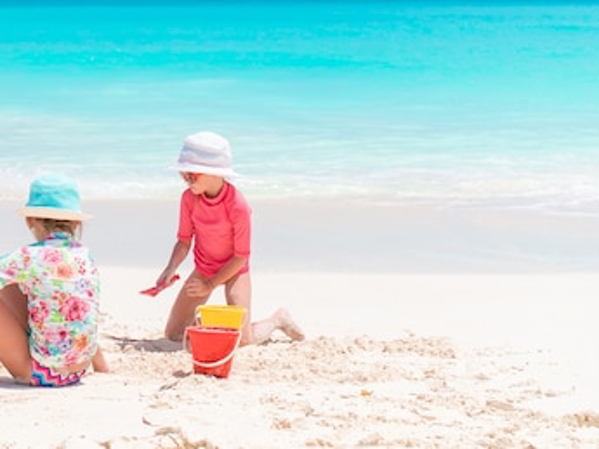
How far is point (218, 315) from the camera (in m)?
5.016
